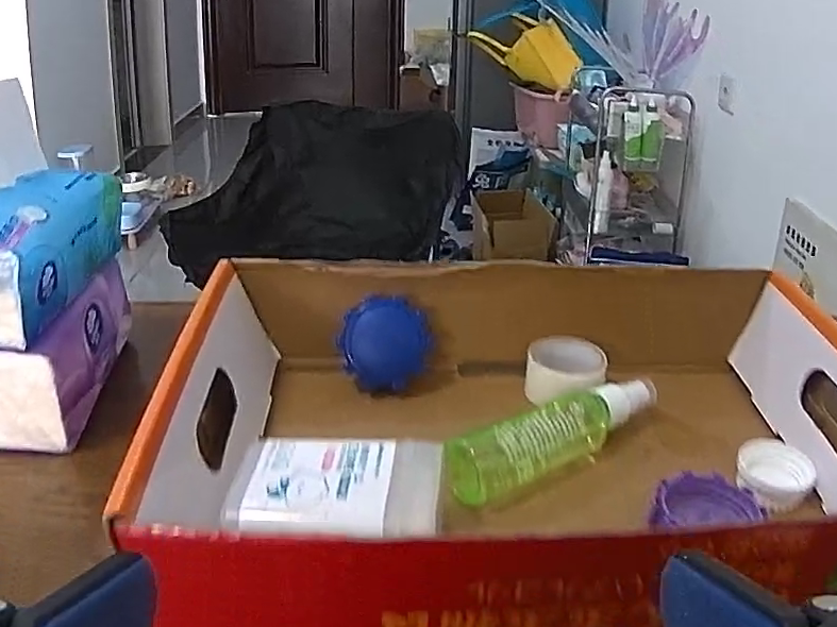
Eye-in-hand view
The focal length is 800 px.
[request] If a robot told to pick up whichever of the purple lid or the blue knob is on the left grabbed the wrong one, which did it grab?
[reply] the purple lid
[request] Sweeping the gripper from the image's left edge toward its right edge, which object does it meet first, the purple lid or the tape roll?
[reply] the tape roll
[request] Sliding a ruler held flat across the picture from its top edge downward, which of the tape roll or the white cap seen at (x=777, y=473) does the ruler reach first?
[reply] the tape roll
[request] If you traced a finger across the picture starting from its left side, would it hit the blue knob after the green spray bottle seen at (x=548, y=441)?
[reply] no
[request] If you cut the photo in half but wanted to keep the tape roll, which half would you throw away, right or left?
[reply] left
